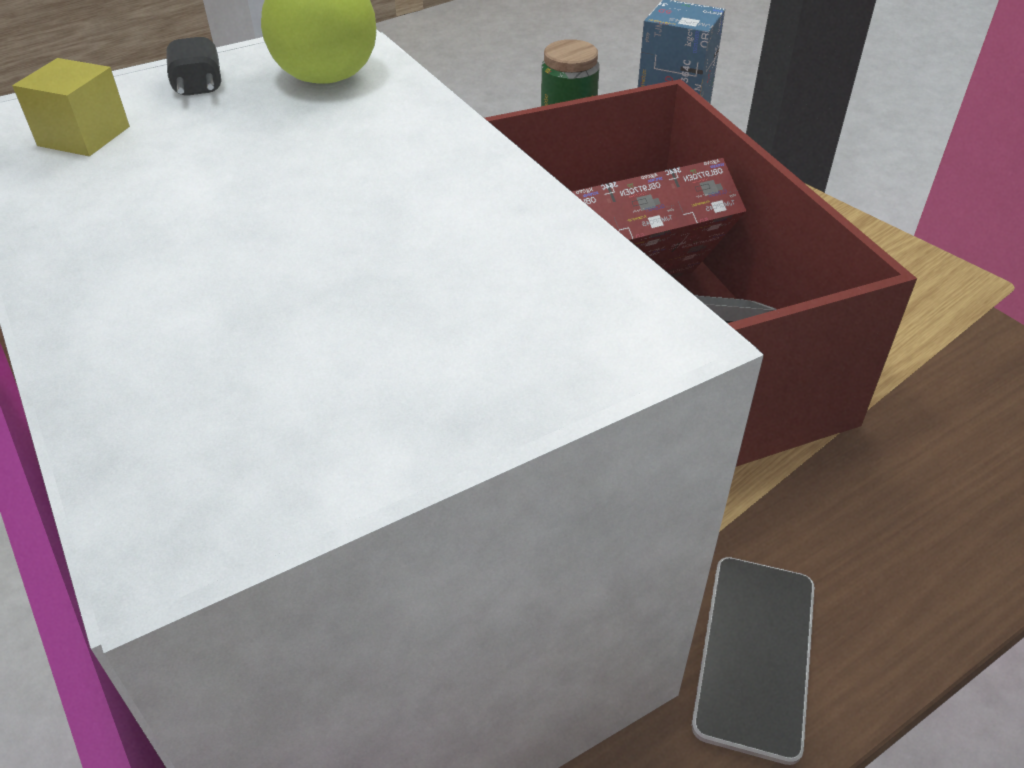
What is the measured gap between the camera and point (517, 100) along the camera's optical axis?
3291 mm

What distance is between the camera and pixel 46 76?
546 millimetres

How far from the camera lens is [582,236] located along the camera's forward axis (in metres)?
0.49

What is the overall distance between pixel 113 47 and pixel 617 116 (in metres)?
2.87

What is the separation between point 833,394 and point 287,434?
0.55 m

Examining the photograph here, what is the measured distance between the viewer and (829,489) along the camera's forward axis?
30.76 inches

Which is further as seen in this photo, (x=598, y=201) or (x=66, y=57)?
(x=66, y=57)

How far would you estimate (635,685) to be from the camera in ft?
1.94

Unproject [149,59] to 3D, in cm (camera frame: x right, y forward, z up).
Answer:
(-132.9, 331.7, 119.0)

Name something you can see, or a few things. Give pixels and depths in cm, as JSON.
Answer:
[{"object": "plug", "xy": [193, 66], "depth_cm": 59.8}, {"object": "phone", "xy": [756, 662], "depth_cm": 65.5}]

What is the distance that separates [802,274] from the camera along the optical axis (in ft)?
2.77

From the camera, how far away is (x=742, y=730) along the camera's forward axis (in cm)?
61.9

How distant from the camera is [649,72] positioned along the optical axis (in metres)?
1.05

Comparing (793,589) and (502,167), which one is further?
(793,589)

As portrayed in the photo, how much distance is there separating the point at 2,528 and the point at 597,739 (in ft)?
5.66

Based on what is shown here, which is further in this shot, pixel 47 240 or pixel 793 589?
pixel 793 589

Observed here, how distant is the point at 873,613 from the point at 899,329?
1.165 ft

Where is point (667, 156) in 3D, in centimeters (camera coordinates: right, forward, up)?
(17.6, 102.4, 25.8)
